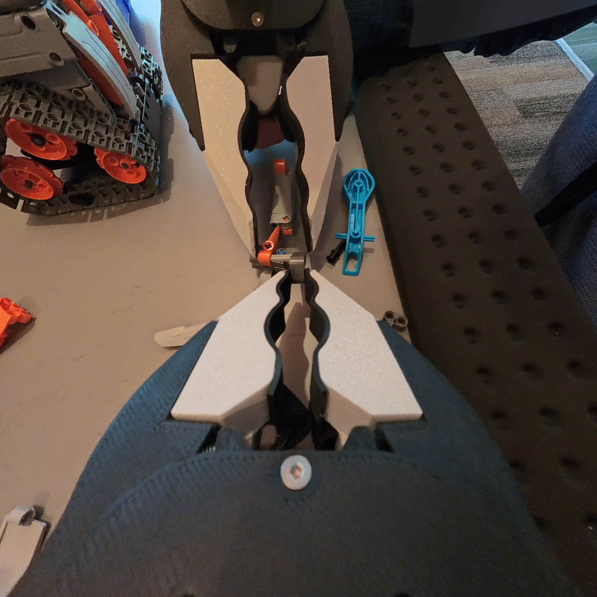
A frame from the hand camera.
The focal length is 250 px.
* **nearer the camera, the black studded mat at 468,226 or the small grey beam at 297,263:** The small grey beam
* **the spot at pixel 514,123 / the spot at pixel 576,65 distance:** 67.7 centimetres
* **foreground pick, the spot at pixel 254,158 vs the spot at pixel 149,172:** The spot at pixel 149,172
* **the spot at pixel 576,65 distance to camera:** 147.1 centimetres
* **farther one between the spot at pixel 330,39 and the grey table at 113,290:** The grey table at 113,290
* **depth diff the spot at pixel 514,123 - the spot at pixel 183,467:** 127.5 centimetres
* **estimated 3D distance, the black studded mat at 468,226 to the grey table at 113,290:** 26.2 centimetres
* **depth at the spot at pixel 596,183:** 16.0 centimetres
